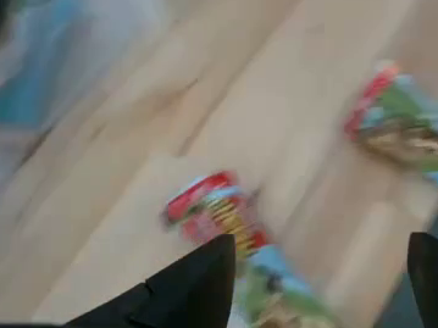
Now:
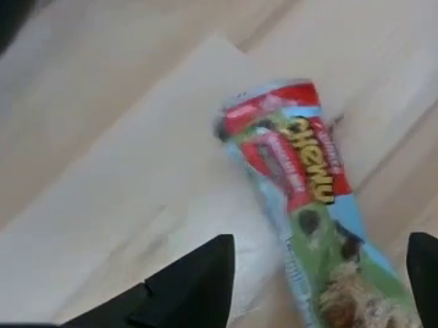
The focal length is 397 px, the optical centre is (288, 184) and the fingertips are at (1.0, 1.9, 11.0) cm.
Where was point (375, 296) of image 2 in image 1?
[296, 315]
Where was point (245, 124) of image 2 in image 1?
[185, 209]
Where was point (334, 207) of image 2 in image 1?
[256, 256]
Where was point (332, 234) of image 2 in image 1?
[256, 276]
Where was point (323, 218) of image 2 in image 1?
[248, 266]
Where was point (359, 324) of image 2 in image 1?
out of view
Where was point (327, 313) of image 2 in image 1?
out of view
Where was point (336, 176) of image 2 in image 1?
[255, 232]
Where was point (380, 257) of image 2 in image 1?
[301, 285]
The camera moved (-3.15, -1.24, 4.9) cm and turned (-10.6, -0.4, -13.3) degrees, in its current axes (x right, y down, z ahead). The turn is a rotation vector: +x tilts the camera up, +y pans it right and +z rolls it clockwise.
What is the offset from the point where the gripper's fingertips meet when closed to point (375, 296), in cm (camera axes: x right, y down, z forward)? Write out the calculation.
Same point in image 1: (296, 315)
Lens distortion: small
With the camera's turn undone = (296, 315) rotated by (10.6, 0.4, 13.3) degrees = (278, 237)
Parallax in x = 278 − 375 = -97 px
Pixels from centre = 278 − 288 = -10 px
Depth = (focal length × move right − pixels from centre × move ahead) ÷ parallax = (397 × (-3.15) − (-10) × 4.9) ÷ (-97) = (-1250.55 − (-49)) ÷ (-97) = -1201.55 ÷ (-97) = 12.4 cm
Right of the camera = (x − centre x) × depth ÷ focal length = (375 − 288) × 12.4 ÷ 397 = 2.7 cm
Down from the camera = (y − centre y) × depth ÷ focal length = (296 − 184) × 12.4 ÷ 397 = 3.5 cm
From the fingertips = (right, down, depth) − fingertips = (2.7, 3.5, 12.4) − (1.0, 1.9, 11.0) = (1.7, 1.6, 1.4) cm
Between the fingers? no
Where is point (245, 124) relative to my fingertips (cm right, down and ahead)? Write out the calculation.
Same point in image 1: (185, 209)
Lens distortion: small
With the camera's turn undone = (185, 209) rotated by (10.6, 0.4, 13.3) degrees = (192, 112)
Parallax in x = 192 − 245 = -53 px
Pixels from centre = 192 − 288 = -96 px
Depth = (focal length × move right − pixels from centre × move ahead) ÷ parallax = (397 × (-3.15) − (-96) × 4.9) ÷ (-53) = (-1250.55 − (-470.4)) ÷ (-53) = -780.15 ÷ (-53) = 14.7 cm
Right of the camera = (x − centre x) × depth ÷ focal length = (245 − 288) × 14.7 ÷ 397 = -1.6 cm
Down from the camera = (y − centre y) × depth ÷ focal length = (124 − 184) × 14.7 ÷ 397 = -2.2 cm
From the fingertips = (right, down, depth) − fingertips = (-1.6, -2.2, 14.7) − (1.0, 1.9, 11.0) = (-2.6, -4.1, 3.7) cm
Between the fingers? no
